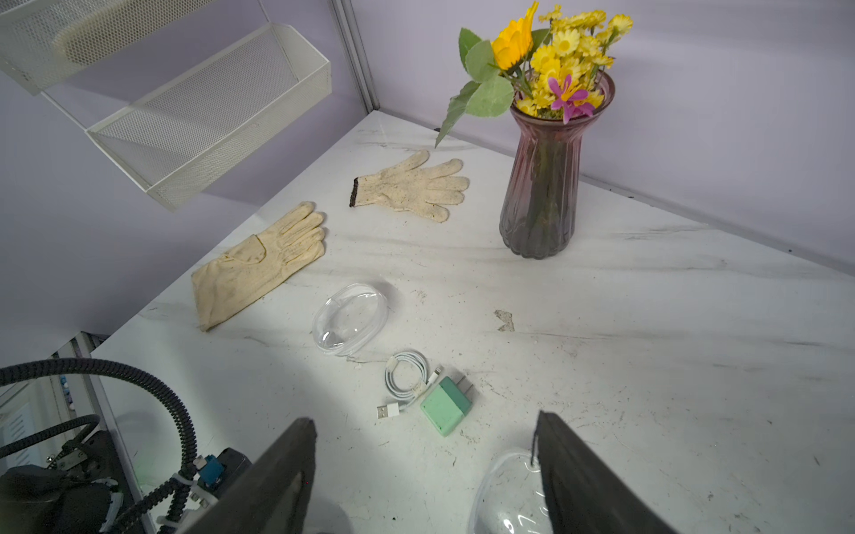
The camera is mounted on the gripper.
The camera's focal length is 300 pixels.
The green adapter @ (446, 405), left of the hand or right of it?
right
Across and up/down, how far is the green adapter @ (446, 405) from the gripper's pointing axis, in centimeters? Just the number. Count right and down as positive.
2.6, 19.6
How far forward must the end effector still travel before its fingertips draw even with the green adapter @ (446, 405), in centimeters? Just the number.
17.0
